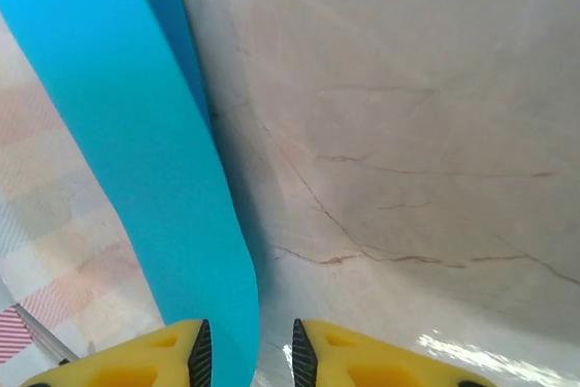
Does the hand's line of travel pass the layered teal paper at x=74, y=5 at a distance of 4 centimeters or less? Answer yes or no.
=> No.
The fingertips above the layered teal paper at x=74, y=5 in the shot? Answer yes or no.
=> No.
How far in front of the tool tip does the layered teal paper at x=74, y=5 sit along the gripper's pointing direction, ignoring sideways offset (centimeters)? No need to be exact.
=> 8
